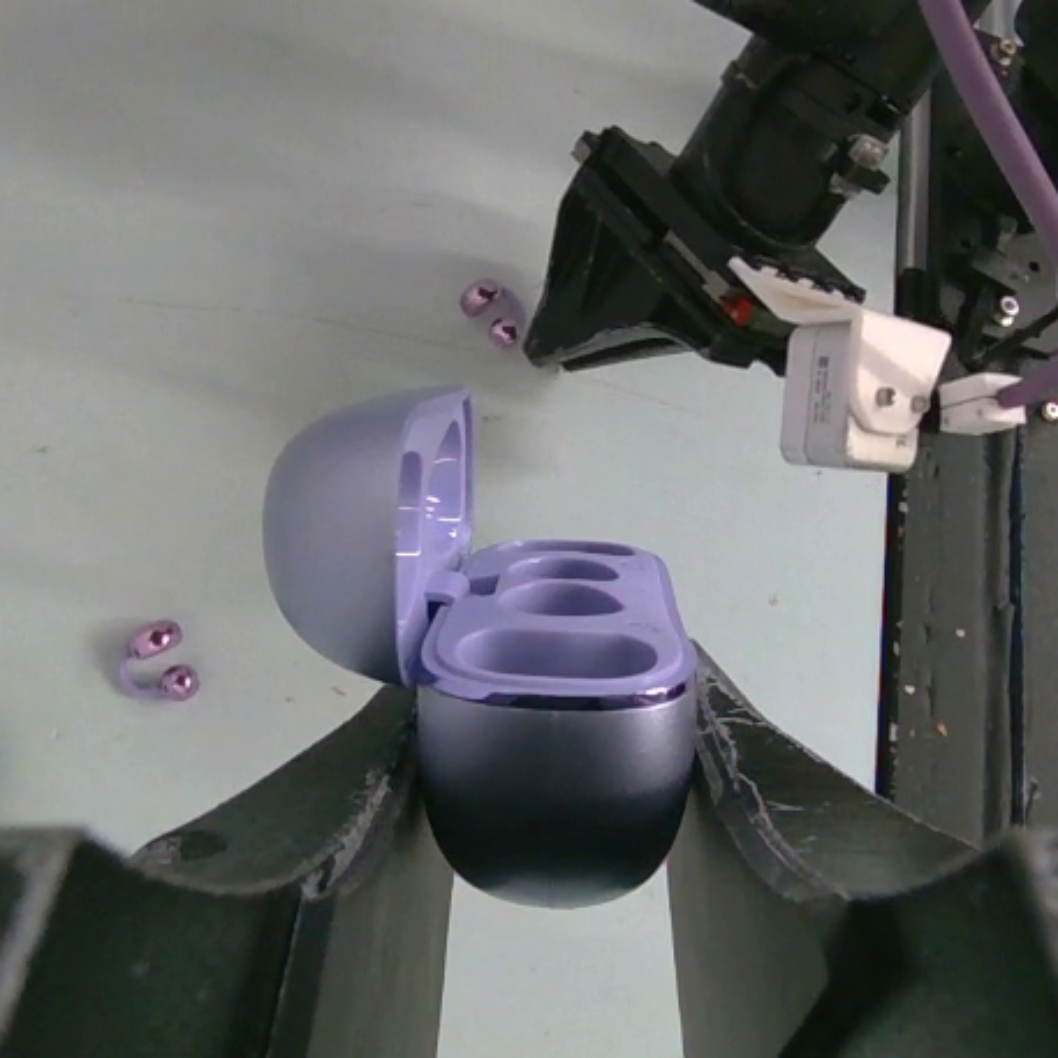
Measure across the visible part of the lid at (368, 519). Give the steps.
Physical size ≈ 2.7 cm
Endpoints: (368, 401), (368, 677)
Size in pixels = 677 - 401 = 276 px
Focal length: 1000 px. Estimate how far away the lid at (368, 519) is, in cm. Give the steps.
Depth = focal length * physical size / size in pixels = 1000 * 2.7 / 276 = 9.8 cm
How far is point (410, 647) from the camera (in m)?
0.098
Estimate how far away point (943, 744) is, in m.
0.418
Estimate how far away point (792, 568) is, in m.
0.430
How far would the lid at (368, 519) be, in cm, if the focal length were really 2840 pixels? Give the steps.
Depth = focal length * physical size / size in pixels = 2840 * 2.7 / 276 = 27.8 cm
